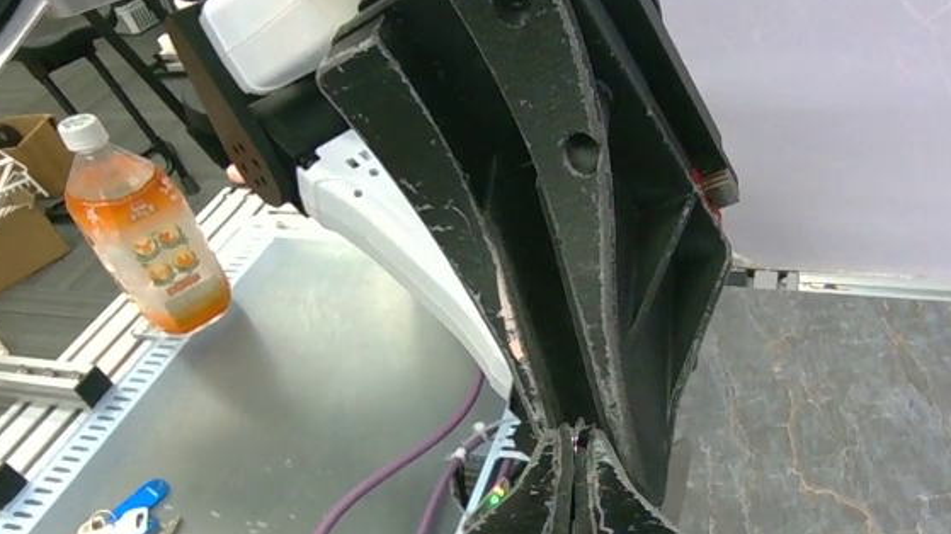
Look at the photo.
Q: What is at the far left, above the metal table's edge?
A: A bottle of orange drink
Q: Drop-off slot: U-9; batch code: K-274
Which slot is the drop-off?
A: U-9
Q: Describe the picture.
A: A black gripper is seen close up over a metal table, with a white-capped bottle of orange drink, purple cables and a blue-handled item nearby.
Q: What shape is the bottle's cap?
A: Short cylinder
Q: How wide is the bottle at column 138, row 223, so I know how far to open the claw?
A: 8.5 centimetres
